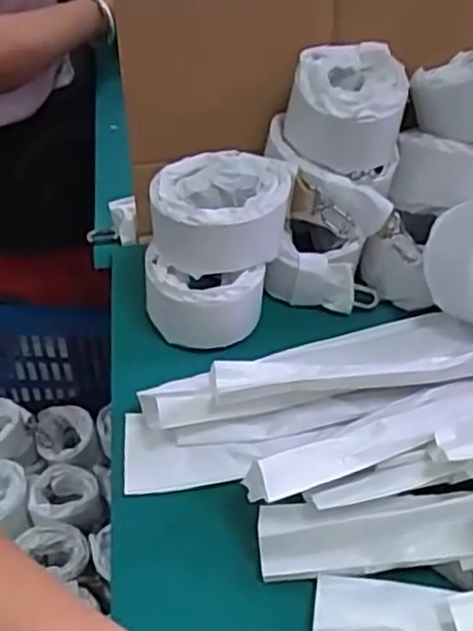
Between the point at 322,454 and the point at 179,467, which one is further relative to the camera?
the point at 179,467

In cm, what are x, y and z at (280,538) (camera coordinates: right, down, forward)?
(2.5, 12.4, 40.3)

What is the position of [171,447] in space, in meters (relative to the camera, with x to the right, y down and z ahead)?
(-0.042, 0.084, 0.459)

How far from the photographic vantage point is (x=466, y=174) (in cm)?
53.5

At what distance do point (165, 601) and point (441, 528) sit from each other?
0.525 ft

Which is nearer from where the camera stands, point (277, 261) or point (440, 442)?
point (440, 442)

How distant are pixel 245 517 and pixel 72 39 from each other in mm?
601

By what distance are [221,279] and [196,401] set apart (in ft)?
0.310

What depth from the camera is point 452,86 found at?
19.58 inches

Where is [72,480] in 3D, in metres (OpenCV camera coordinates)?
(-0.241, 0.242, 1.052)

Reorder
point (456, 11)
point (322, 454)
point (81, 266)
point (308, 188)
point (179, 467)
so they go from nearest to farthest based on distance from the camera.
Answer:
point (322, 454)
point (179, 467)
point (308, 188)
point (456, 11)
point (81, 266)

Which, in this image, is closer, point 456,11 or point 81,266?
point 456,11

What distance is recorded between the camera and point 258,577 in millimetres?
405

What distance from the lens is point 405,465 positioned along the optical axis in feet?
1.353

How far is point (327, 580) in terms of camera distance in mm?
399

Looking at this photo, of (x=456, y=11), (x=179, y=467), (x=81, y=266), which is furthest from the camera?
(x=81, y=266)

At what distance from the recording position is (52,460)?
1.068m

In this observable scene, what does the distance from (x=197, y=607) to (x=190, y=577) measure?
1.7cm

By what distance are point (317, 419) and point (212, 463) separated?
71mm

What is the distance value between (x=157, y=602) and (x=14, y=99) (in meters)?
0.613

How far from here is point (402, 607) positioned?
38.5 centimetres

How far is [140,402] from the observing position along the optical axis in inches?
18.40

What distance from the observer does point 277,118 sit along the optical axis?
0.548m
